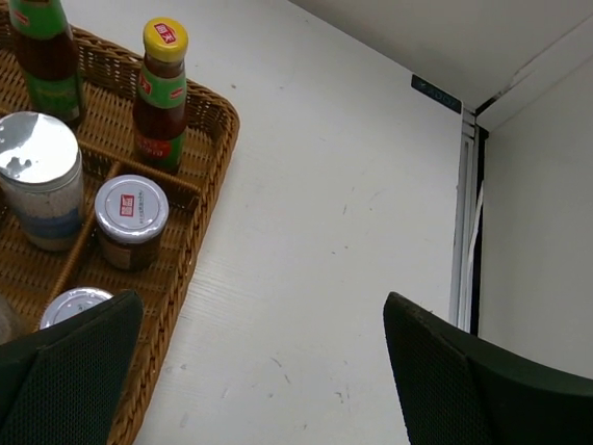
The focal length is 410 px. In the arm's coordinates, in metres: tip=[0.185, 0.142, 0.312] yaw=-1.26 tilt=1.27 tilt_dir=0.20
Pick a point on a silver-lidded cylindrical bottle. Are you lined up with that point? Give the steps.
Silver-lidded cylindrical bottle: pixel (33, 153)
Going straight down, the gripper lands at: (170, 369)
Error right in the picture ≈ -0.123 m
Error up in the picture ≈ 0.127 m
Picture right, in the arm's axes = (cos(yaw), sin(yaw)) = (cos(-1.26), sin(-1.26)) = (0.306, -0.952)
Picture up, in the arm's axes = (-sin(yaw), cos(yaw)) = (0.952, 0.306)
Move = error right × picture right + error up × picture up = -0.123 × (0.306, -0.952) + 0.127 × (0.952, 0.306) = (0.083, 0.156) m
Goal = tip + move = (0.185, 0.142) + (0.083, 0.156) = (0.268, 0.298) m
Distance to move = √(0.083² + 0.156²) = 0.177 m
Lined up (within 0.02 m)? 0.177 ≥ 0.02, so no
